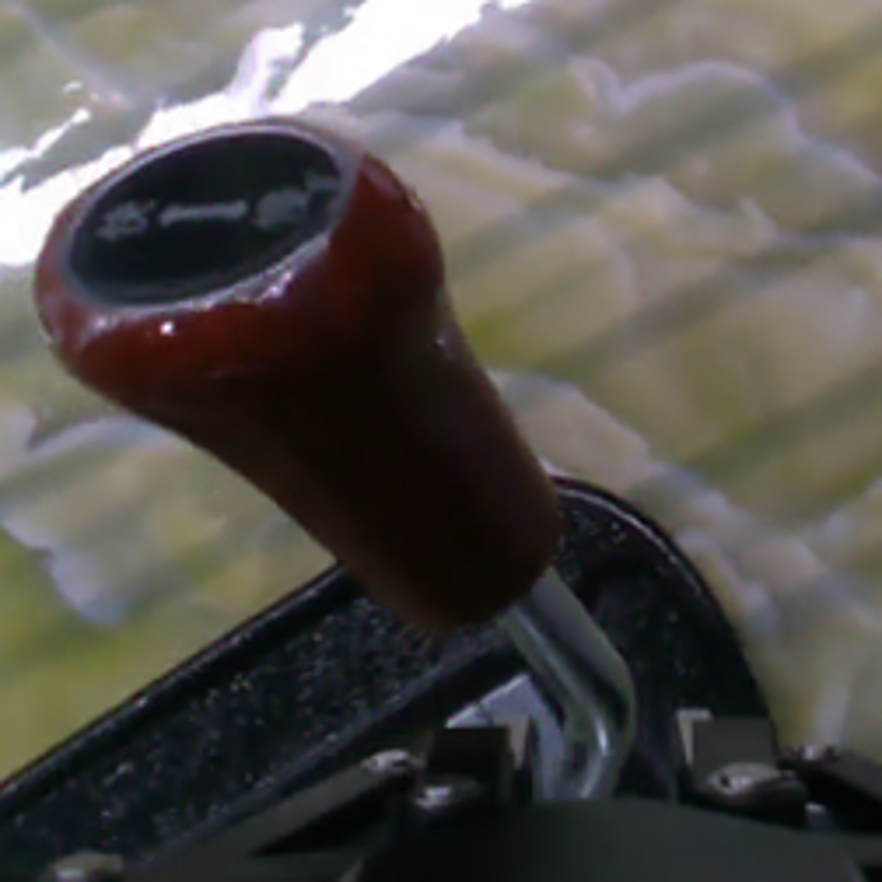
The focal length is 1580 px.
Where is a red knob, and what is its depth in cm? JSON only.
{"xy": [239, 281], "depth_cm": 17.9}
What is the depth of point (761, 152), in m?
0.407
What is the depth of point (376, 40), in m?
0.432
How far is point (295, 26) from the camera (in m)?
0.438
